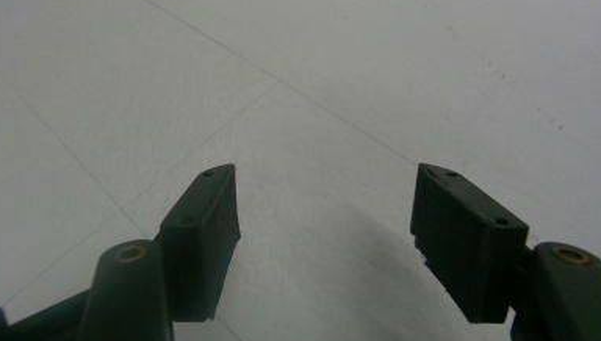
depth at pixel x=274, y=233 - 13.0cm
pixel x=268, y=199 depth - 13.8cm
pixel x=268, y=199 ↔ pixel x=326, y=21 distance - 11.6cm
